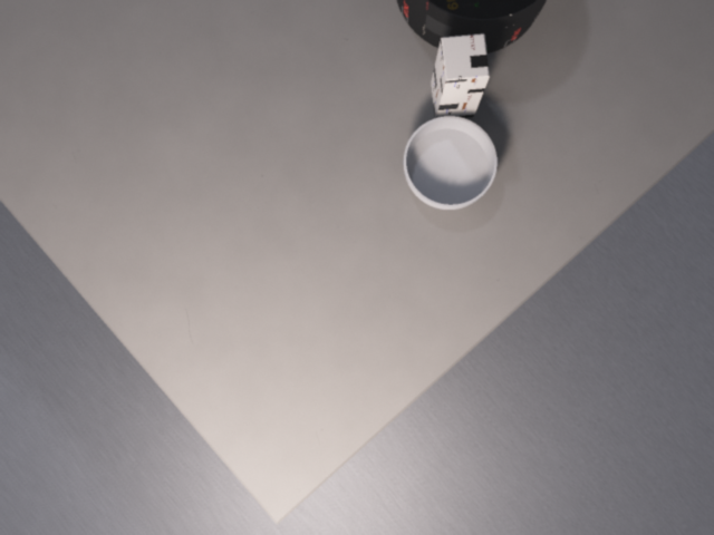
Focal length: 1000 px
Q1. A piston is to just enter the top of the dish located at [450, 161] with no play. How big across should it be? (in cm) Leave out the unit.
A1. 7.5

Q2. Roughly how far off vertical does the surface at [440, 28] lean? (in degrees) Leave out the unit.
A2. 1

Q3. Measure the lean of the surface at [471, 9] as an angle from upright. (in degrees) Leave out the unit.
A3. 90

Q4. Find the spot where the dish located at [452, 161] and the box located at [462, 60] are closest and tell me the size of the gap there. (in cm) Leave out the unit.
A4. 0.5

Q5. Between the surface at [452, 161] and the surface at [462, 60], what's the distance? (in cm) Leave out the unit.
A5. 11.5

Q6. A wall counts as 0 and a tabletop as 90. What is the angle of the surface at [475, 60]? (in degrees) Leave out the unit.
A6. 90

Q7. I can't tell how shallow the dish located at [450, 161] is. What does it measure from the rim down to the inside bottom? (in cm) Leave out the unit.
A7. 2.2

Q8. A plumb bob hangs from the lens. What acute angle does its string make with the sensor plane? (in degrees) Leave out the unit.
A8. 82

